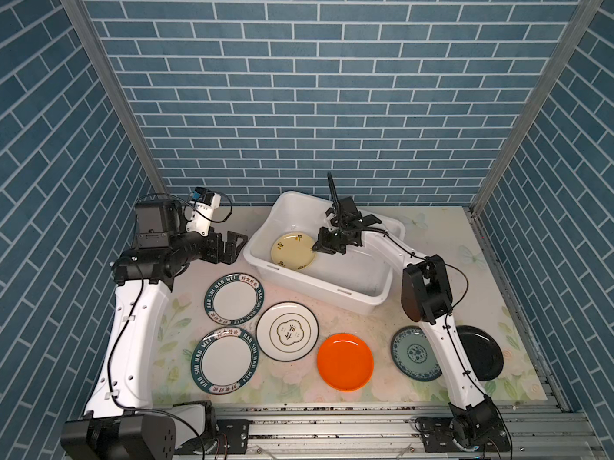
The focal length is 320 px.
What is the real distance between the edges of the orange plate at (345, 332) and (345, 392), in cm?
15.8
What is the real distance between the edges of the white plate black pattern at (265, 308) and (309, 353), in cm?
18.1
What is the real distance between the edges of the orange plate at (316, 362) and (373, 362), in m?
0.15
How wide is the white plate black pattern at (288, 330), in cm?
17.6
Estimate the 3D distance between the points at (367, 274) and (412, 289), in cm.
38.9
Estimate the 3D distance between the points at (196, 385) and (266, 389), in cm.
18.0
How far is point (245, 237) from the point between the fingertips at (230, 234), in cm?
5.4
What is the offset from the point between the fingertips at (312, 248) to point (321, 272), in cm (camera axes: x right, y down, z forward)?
2.9, 7.9, 0.3
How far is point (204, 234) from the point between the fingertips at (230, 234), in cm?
10.5
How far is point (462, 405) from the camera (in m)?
0.66
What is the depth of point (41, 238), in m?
0.66
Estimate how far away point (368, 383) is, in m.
0.83
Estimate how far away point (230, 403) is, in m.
0.81
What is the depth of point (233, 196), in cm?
123.3
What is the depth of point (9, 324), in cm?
58.5
